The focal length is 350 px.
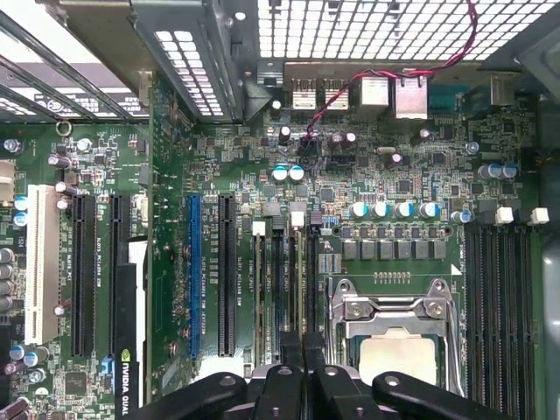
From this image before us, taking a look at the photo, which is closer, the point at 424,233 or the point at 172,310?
the point at 172,310

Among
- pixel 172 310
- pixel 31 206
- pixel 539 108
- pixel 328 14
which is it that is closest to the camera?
pixel 328 14

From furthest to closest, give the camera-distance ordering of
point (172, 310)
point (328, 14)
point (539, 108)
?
point (539, 108)
point (172, 310)
point (328, 14)

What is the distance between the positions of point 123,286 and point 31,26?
9.1 cm

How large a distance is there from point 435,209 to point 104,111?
191mm

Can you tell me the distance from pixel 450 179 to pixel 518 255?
0.060 metres

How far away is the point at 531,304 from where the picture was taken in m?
0.199

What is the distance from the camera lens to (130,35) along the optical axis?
0.110m

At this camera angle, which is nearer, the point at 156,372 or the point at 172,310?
the point at 156,372

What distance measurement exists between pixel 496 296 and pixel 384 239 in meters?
0.072

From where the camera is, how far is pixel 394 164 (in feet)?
0.647

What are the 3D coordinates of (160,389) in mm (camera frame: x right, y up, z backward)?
(-47, -70, -138)

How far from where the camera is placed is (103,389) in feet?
0.643

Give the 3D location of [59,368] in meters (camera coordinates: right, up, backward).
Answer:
(-0.125, -0.088, -0.196)

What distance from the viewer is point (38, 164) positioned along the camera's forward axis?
199 mm

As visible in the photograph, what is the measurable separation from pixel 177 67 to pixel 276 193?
9.1cm

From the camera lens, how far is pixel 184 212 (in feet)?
0.576

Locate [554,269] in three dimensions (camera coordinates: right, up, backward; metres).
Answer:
(0.162, -0.032, -0.202)

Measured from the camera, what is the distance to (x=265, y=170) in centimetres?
20.3

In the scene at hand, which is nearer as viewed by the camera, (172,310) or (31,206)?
(172,310)

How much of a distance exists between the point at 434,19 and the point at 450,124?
0.085 meters

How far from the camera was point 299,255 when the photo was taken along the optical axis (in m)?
0.196

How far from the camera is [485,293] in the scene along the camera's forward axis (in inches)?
7.92
